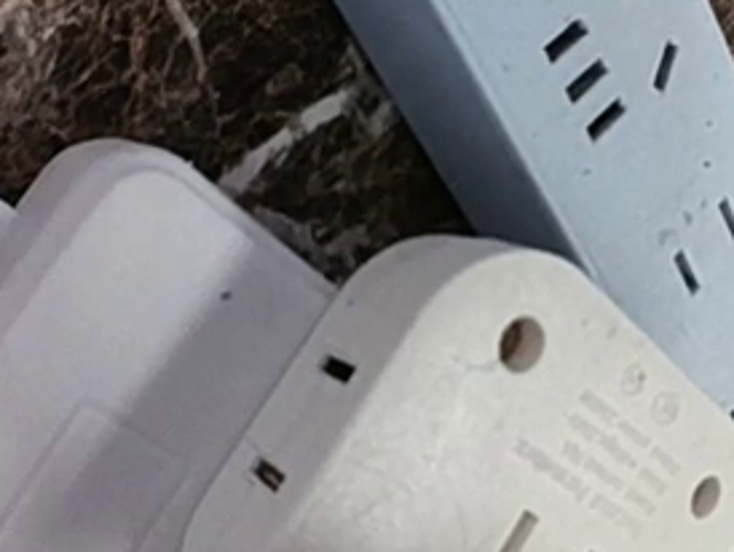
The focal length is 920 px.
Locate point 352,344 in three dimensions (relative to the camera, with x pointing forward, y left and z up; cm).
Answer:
(9.1, 0.1, -0.7)

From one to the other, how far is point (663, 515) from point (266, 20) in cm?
8.4

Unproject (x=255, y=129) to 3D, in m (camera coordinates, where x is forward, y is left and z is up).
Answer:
(0.125, 0.015, 0.020)

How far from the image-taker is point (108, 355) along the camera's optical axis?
8.8 centimetres

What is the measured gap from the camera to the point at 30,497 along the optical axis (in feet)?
0.281

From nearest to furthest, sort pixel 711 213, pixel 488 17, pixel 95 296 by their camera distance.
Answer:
pixel 95 296 → pixel 488 17 → pixel 711 213

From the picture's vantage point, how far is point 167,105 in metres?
0.119

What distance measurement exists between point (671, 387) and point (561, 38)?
0.047 metres

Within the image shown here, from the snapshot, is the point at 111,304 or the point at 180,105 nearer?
the point at 111,304

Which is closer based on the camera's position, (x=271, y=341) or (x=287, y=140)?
(x=271, y=341)

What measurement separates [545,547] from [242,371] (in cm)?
3.8

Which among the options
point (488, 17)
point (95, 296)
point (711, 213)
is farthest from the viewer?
point (711, 213)

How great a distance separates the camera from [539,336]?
9.3 cm

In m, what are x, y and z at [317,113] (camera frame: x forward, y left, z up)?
(0.129, 0.007, 0.023)

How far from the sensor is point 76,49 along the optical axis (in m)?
0.111

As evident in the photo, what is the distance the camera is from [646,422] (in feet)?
0.333

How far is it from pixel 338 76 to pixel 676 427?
0.067m

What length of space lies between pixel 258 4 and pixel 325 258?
0.122ft

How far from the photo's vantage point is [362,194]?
135mm

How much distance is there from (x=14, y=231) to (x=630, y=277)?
0.082 m

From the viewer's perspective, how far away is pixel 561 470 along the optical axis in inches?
3.79

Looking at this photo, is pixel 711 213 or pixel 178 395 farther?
pixel 711 213

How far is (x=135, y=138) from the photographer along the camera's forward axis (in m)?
0.117
